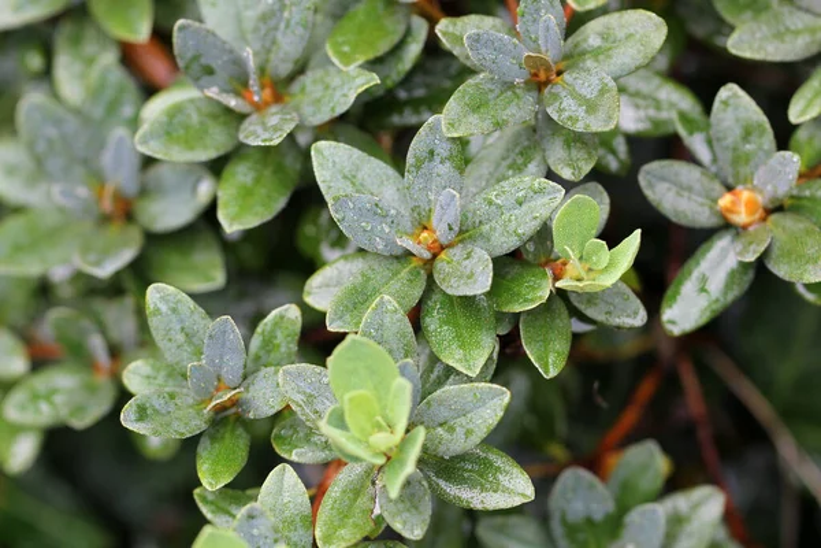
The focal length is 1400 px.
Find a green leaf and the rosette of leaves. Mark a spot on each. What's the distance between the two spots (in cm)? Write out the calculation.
Green leaf: at (478, 480), depth ≈ 24.1 cm
Rosette of leaves: at (424, 240), depth ≈ 25.1 cm
Gap in the image plane ≈ 4.2 cm
Depth gap = 25.1 − 24.1 = 1.0 cm
Total distance = √(gap in the image plane² + depth gap²) = √(4.2² + 1.0²) = 4.3 cm
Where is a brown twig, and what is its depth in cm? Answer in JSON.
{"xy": [326, 484], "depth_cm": 26.3}
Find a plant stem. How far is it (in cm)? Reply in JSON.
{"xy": [151, 62], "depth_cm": 33.1}
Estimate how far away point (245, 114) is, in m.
0.278
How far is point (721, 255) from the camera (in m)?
0.267
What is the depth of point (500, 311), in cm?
25.2
